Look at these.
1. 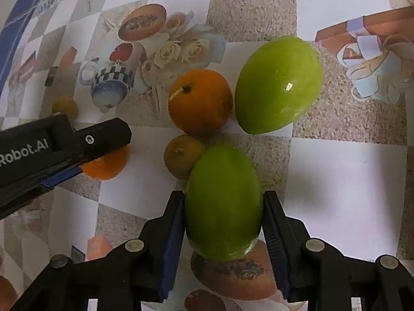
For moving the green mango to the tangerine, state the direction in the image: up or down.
up
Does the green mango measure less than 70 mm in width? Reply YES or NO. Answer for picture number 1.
YES
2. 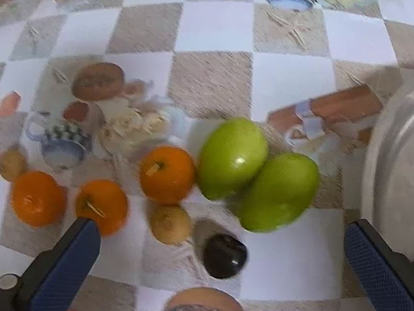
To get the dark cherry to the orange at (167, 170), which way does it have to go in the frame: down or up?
up
